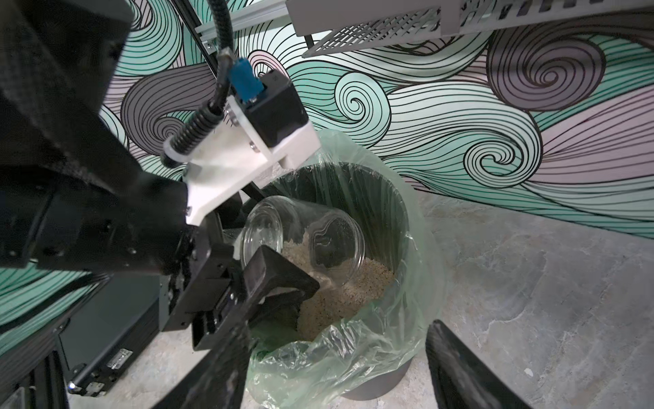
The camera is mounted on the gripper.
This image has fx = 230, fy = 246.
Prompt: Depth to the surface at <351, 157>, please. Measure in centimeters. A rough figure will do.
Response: about 27 cm

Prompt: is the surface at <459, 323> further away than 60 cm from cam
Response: no

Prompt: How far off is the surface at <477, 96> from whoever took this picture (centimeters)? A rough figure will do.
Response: about 38 cm

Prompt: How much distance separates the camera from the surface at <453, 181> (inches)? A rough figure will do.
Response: about 20 in

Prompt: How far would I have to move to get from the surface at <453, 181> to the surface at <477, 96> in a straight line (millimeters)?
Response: about 174 mm

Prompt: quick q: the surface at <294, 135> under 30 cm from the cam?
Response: yes

